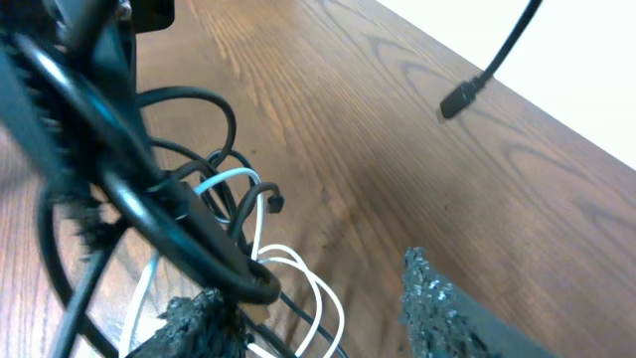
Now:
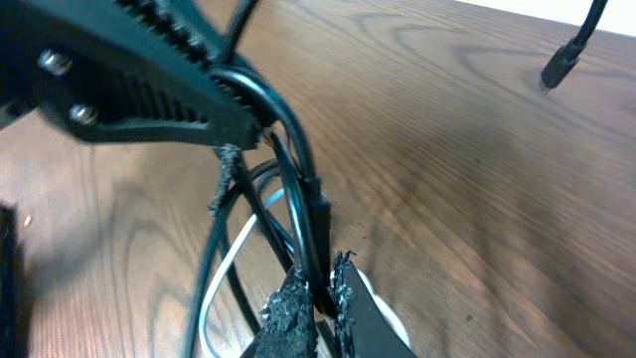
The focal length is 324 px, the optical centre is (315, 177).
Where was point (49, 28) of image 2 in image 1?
moved
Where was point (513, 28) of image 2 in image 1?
[505, 101]
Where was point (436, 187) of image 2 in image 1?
[403, 220]
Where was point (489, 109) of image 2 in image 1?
[467, 166]
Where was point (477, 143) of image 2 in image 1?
[449, 192]
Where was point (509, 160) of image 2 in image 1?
[472, 216]
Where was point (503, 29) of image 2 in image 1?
[497, 99]
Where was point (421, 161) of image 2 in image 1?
[396, 192]
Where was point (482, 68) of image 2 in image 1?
[471, 126]
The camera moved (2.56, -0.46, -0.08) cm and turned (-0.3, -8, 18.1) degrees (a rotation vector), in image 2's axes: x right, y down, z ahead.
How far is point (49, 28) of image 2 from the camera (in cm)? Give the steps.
Match in image 1: it moved, so can't triangulate
Depth: about 8.7 cm
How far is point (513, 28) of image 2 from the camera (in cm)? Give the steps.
Match in image 1: (505, 101)
Lens distortion: small
Without the rotation = (505, 101) rotated by (0.3, 8, -18.1) degrees = (533, 24)
Disparity in x = 533 - 513 = 20 px
Pixels from centre = 533 - 315 = 218 px
Depth = (focal length * move right - pixels from centre * move ahead) / disparity = (324 * 2.56 - 218 * (-0.08)) / 20 = (829.44 - (-17.44)) / 20 = 846.88 / 20 = 42.3 cm
